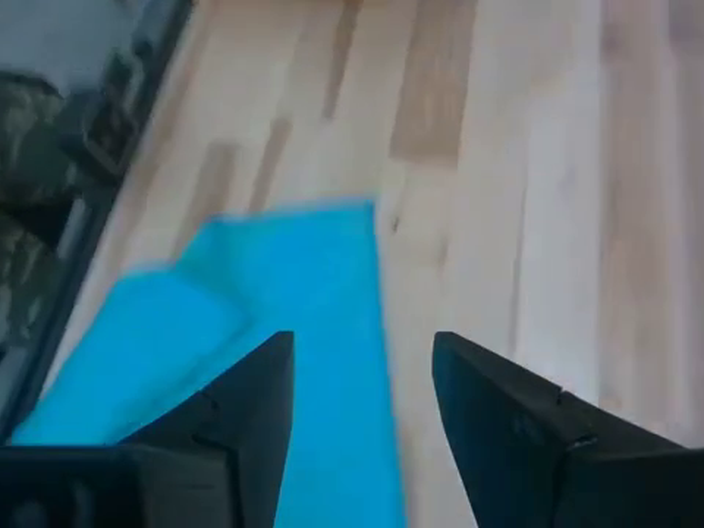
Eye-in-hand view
Depth to the point at (317, 151), please. In millimeters, please. A rough figure will do. Use a full sentence.
The point at (317, 151) appears at a camera distance of 332 mm.
If I'm looking through this camera, how far away is the point at (650, 122)? In millimeters, please. A rough figure will do. Use a full sentence.
From where the picture was taken, the point at (650, 122) is about 323 mm away.
From where this photo was taken, how far away is the point at (550, 452)? In millimeters, please. A rough figure will do. Use a full sentence.
The distance between the camera and the point at (550, 452) comes out to 64 mm.
Depth of the point at (616, 297) from the viewer? In millimeters, please. A rough figure will do. Use a full sentence.
In this image, the depth of the point at (616, 297) is roughly 280 mm.
Find the distance between the point at (13, 226) and the point at (49, 87). In millimeters, please. A rough figure will do. Use a full sentence.
The Euclidean distance from the point at (13, 226) to the point at (49, 87) measures 215 mm.
Which has the larger depth value, the point at (13, 226) or the point at (668, 298)? Use a full sentence.
Between the point at (668, 298) and the point at (13, 226), the one that lies farther from the camera is the point at (13, 226).
What's the as-the-crow-flies distance from the point at (650, 122) to the point at (550, 452)? In millimeters, please. A rough figure will do. Use a full sentence.
The distance from the point at (650, 122) to the point at (550, 452) is 330 mm.
